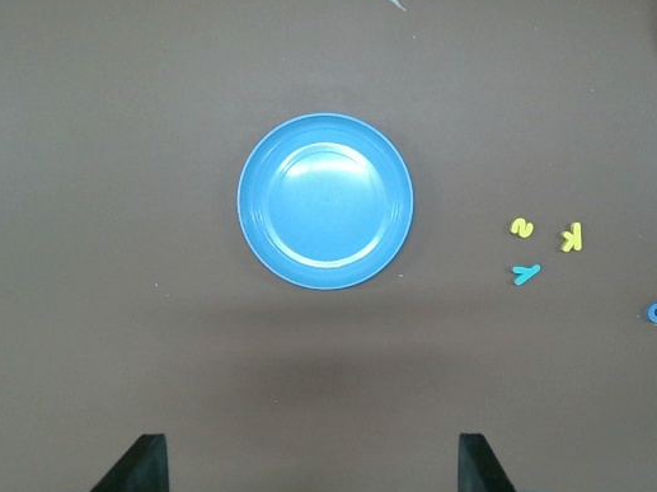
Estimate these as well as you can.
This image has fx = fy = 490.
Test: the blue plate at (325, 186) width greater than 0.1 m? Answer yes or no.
Yes.

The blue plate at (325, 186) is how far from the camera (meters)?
0.564 m.

